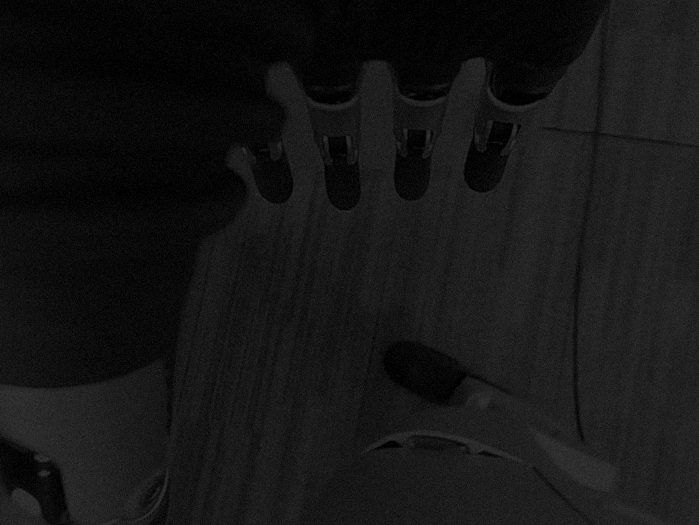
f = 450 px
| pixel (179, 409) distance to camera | 63 centimeters |
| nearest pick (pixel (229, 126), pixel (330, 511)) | pixel (229, 126) |
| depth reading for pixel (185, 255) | 7 centimeters |
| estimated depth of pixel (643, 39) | 67 centimeters |
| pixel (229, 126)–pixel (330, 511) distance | 14 centimeters |
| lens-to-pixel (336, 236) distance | 66 centimeters |
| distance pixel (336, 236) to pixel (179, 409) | 34 centimeters |
